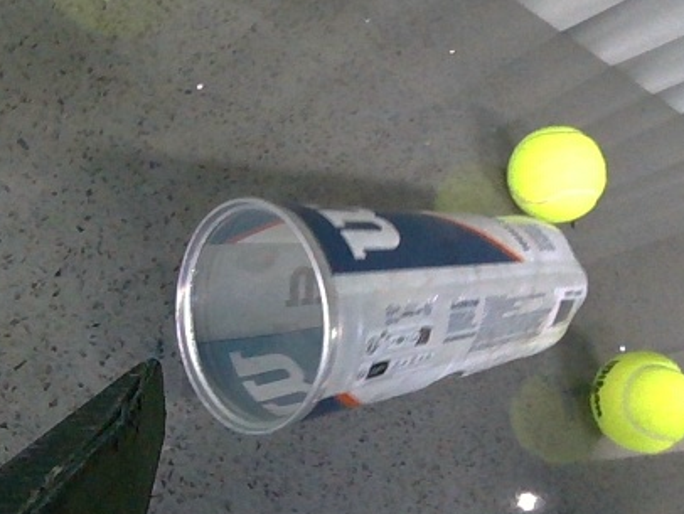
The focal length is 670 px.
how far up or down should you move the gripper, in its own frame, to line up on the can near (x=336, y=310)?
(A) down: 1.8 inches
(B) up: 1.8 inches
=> A
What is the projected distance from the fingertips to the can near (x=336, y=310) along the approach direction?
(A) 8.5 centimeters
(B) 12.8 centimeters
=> A
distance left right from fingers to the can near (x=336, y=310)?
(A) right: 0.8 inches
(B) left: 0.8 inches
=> B
